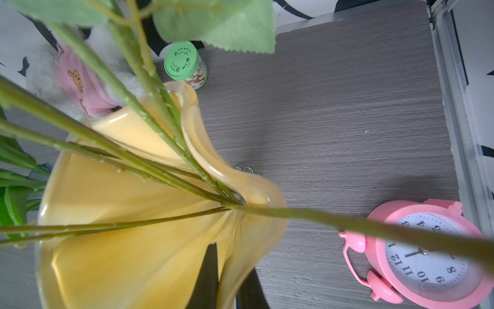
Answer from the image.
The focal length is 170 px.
How much is the width of the green lid?
About 6.7 cm across.
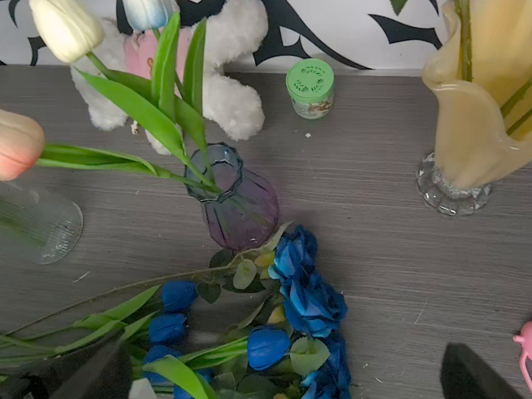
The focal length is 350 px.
How much is the width of the dark-blue tulip at pixel (269, 343)?
About 3.9 cm across.
